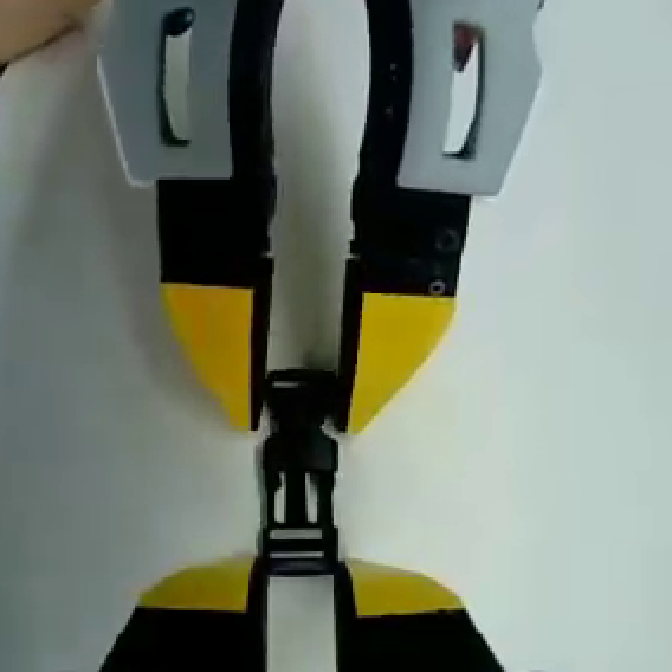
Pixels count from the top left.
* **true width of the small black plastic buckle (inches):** 0.8
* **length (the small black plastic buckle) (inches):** 2.3
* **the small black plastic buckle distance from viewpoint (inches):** 5.1
